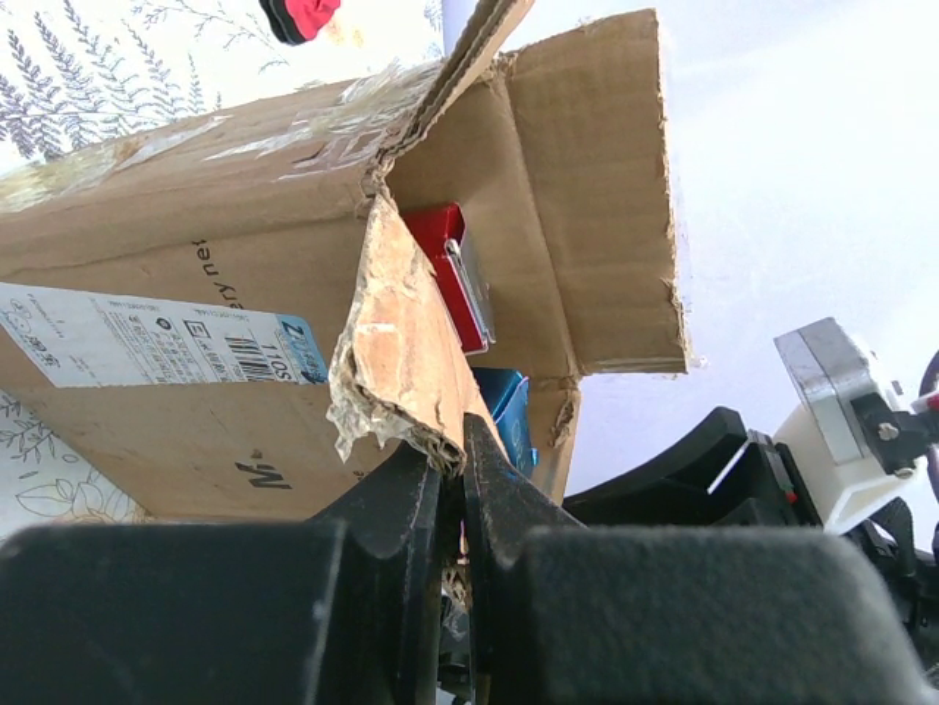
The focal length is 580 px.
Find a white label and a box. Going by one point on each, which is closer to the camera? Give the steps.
White label: at (85, 338), depth: about 19.3 cm
Box: at (258, 206), depth: about 13.2 cm
Compare the depths: 13.2 < 19.3
Closer to the camera: box
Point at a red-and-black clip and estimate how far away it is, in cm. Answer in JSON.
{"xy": [298, 22], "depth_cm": 40.7}
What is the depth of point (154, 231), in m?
0.15
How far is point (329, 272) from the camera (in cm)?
13.9
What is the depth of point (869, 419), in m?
0.19
